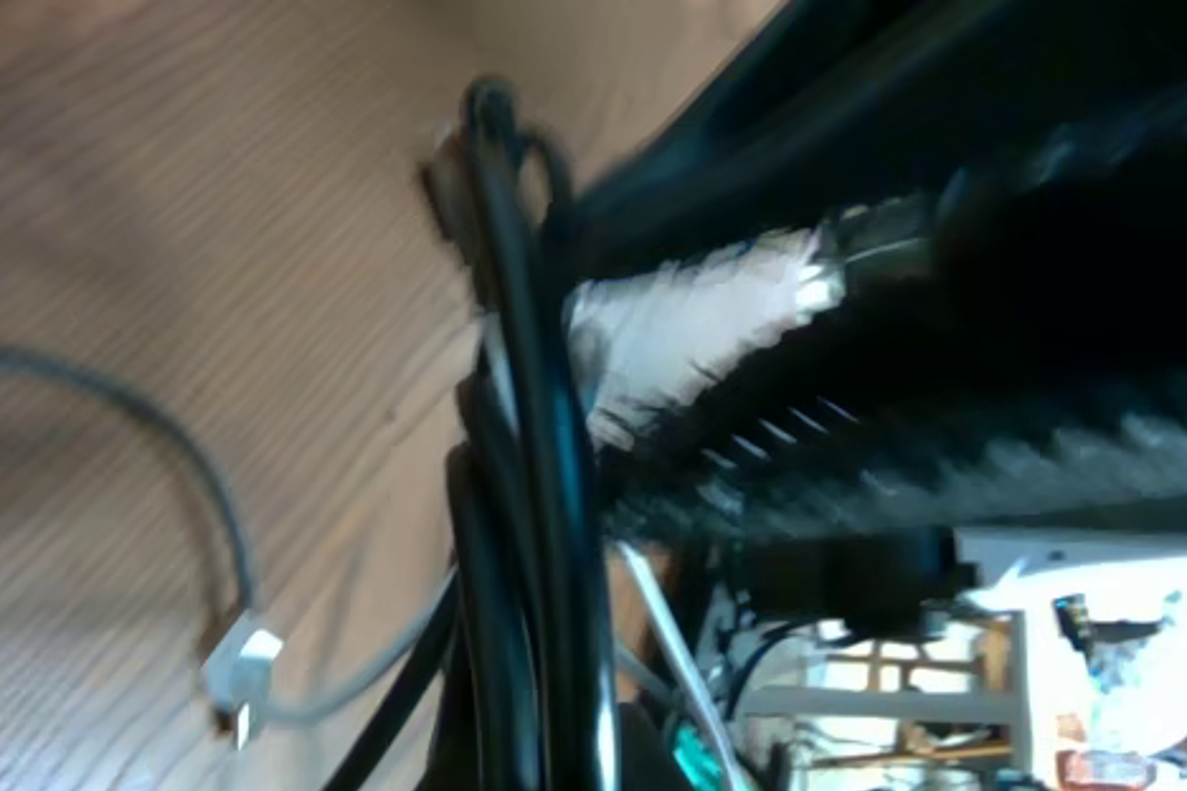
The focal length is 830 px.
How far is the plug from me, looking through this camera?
It's roughly 26.3 cm from the lens.

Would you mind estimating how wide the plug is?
I'd put it at 2.2 cm.

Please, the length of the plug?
Maybe 3.6 cm.

